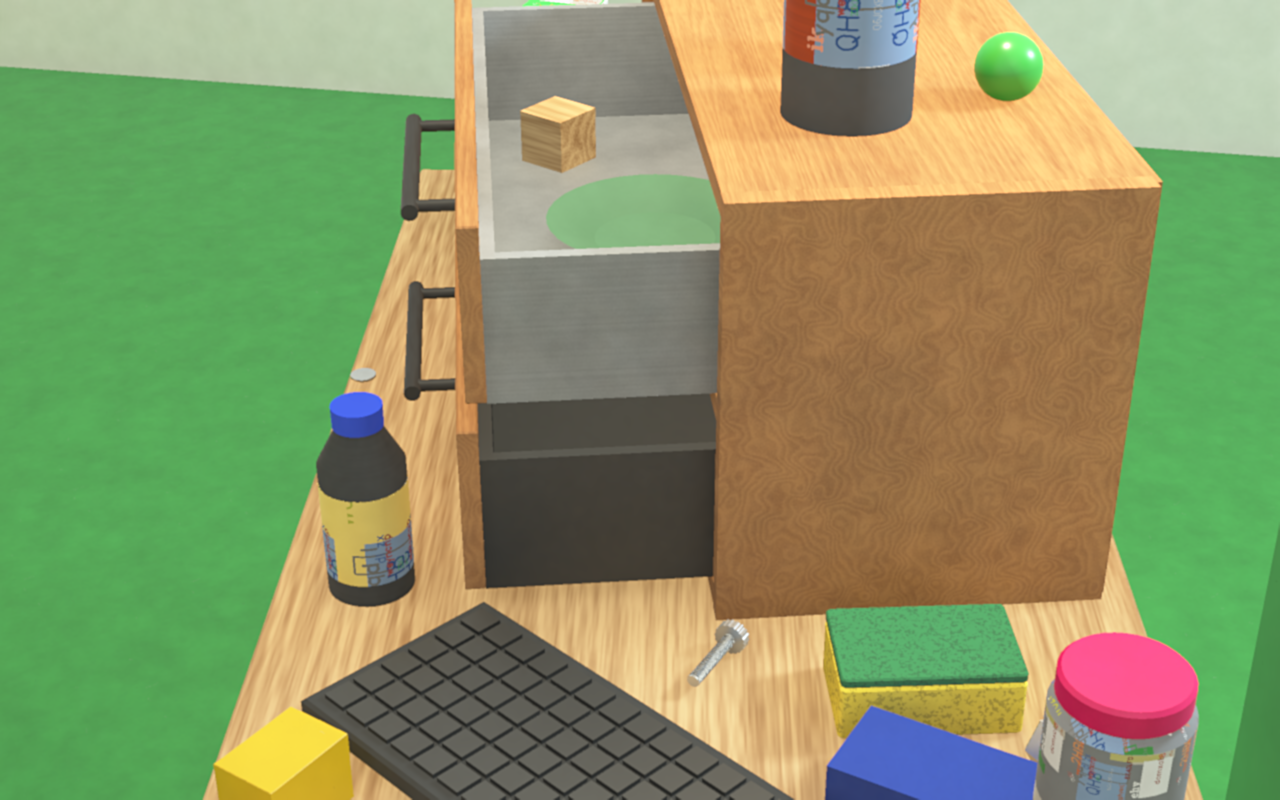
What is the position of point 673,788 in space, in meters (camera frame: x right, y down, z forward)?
(0.017, 0.195, 0.937)

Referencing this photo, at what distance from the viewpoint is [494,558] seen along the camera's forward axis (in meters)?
1.083

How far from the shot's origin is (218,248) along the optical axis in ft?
11.981

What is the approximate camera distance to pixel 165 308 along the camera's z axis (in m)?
3.424

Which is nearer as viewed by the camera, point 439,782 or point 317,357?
point 439,782

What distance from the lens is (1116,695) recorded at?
0.810m

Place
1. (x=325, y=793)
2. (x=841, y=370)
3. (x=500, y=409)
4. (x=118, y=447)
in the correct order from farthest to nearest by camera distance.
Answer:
(x=118, y=447), (x=500, y=409), (x=841, y=370), (x=325, y=793)

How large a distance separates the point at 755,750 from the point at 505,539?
0.196m

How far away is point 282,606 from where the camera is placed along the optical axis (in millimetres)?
1103

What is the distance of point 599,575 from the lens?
109.5cm

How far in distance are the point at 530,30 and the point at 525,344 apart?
42.9 centimetres

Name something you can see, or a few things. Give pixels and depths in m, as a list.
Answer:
- plate (637, 213): 1.240 m
- bottle (365, 505): 1.067 m

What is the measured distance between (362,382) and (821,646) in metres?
0.437

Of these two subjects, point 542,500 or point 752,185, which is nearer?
point 752,185

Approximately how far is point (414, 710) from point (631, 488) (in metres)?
0.179

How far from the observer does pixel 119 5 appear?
444.0cm

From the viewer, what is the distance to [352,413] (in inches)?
41.53

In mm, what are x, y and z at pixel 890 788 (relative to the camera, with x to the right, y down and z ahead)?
(123, 191, 918)
